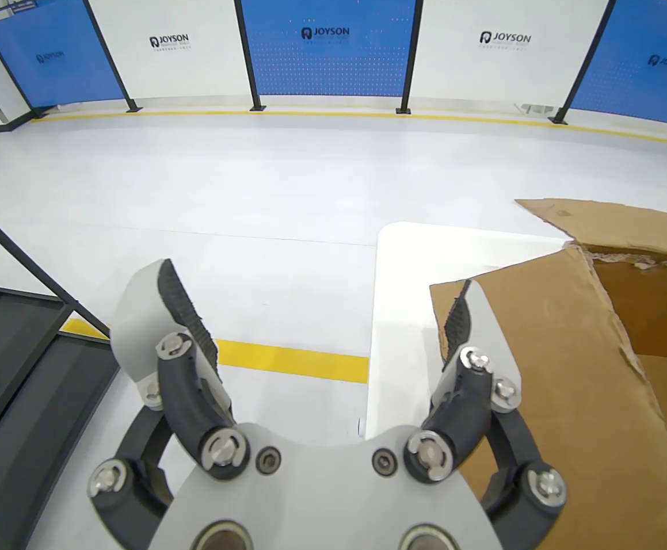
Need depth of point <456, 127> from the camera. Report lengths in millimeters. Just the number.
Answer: 2417
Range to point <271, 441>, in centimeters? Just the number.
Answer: 6.1
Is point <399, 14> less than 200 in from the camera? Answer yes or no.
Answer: yes
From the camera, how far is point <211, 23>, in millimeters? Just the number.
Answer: 2237
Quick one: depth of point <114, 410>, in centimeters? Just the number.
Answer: 90.1
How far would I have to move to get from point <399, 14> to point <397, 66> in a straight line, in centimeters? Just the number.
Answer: 37.1
